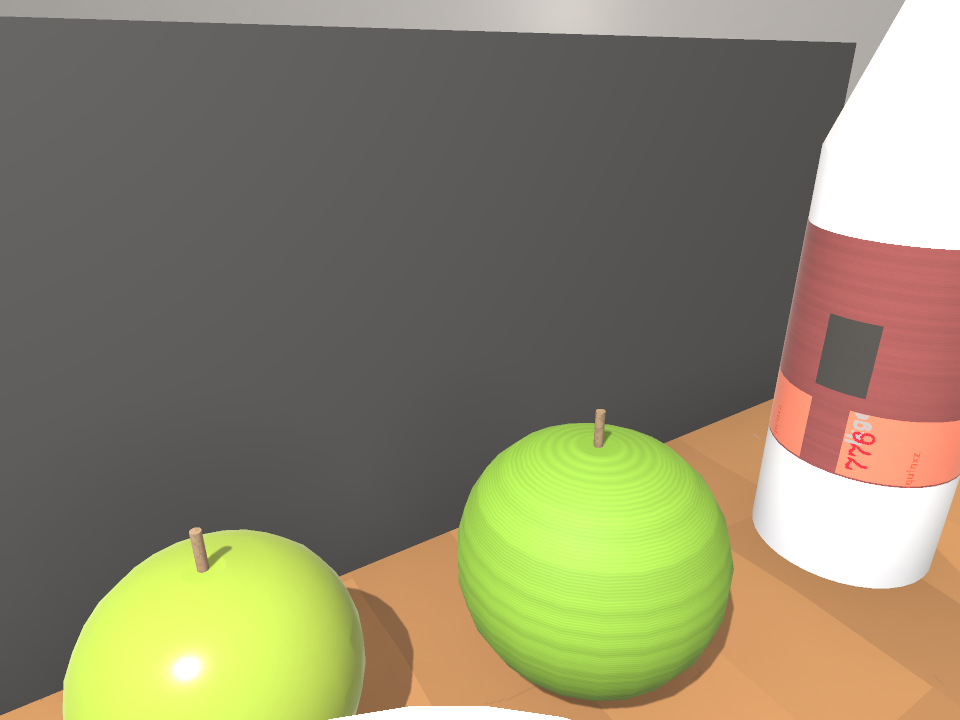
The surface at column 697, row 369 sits 30.4 cm from the camera.
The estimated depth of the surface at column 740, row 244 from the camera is 29.1 cm.
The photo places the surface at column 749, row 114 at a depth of 26.6 cm.
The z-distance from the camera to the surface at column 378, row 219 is 19.3 cm.
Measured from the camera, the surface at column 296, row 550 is 15.9 cm away.
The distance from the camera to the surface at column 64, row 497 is 17.0 cm.
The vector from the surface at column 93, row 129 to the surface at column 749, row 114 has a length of 23.2 cm.
